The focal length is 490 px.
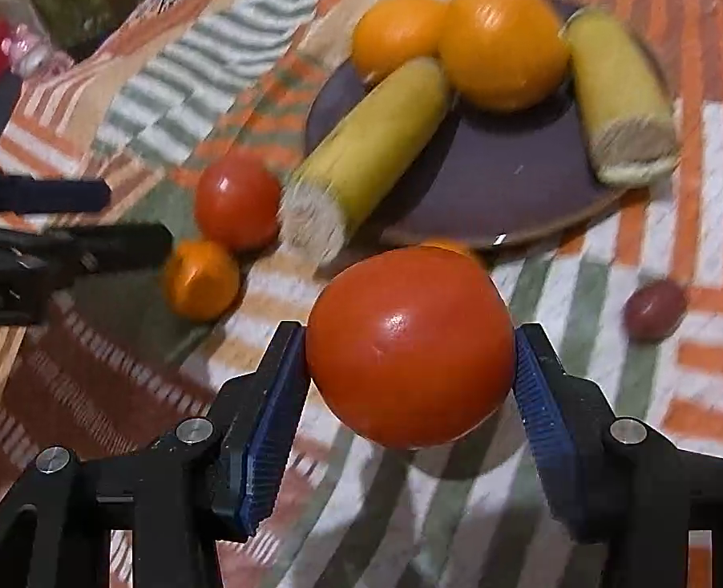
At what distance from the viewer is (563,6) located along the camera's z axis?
9.46 inches

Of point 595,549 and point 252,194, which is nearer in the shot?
point 595,549

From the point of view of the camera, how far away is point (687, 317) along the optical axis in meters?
0.155

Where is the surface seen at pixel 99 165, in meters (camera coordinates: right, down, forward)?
(-0.206, -0.091, 0.339)

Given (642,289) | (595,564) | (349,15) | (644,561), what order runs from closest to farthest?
(644,561), (595,564), (642,289), (349,15)

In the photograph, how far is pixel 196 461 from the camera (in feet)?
0.247

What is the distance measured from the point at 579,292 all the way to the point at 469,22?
12.8 cm

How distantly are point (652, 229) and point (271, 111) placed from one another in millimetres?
234

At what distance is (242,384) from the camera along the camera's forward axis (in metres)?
0.097

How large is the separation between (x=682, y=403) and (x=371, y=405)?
113 millimetres

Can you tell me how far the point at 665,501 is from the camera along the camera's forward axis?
5.7 cm

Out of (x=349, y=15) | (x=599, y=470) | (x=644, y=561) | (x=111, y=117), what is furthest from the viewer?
(x=111, y=117)

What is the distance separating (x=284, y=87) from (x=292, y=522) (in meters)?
0.257

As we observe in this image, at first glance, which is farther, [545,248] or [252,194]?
[252,194]

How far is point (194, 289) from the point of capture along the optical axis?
0.701ft

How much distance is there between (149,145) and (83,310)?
12.8 cm

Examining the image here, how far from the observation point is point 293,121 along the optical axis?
283 millimetres

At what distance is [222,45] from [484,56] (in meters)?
0.282

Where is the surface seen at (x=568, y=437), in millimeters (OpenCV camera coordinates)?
(34, 25, 77)

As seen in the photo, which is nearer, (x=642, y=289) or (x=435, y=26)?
(x=642, y=289)

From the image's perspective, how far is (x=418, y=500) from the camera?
0.156 metres

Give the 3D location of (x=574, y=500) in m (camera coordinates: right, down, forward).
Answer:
(0.032, 0.033, 0.067)

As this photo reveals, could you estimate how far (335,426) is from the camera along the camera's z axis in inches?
7.10
